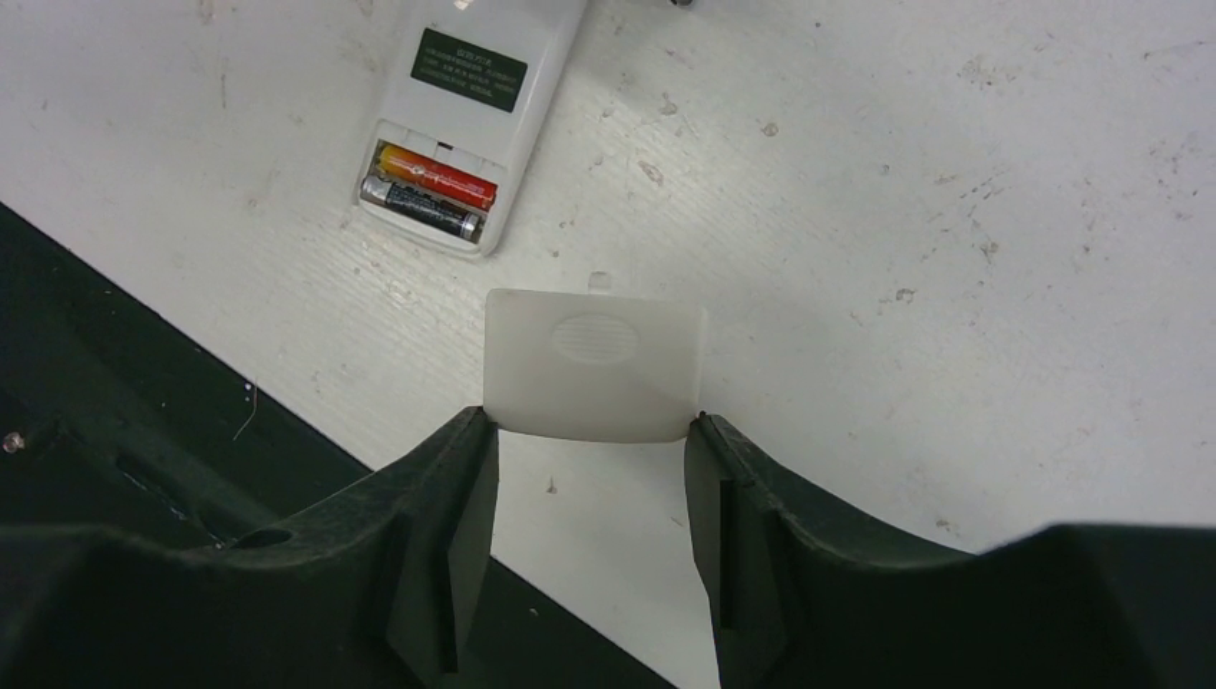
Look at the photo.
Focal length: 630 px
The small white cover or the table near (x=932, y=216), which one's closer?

The small white cover

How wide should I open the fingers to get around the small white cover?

About 4.8 centimetres

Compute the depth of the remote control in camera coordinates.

About 20.8 centimetres

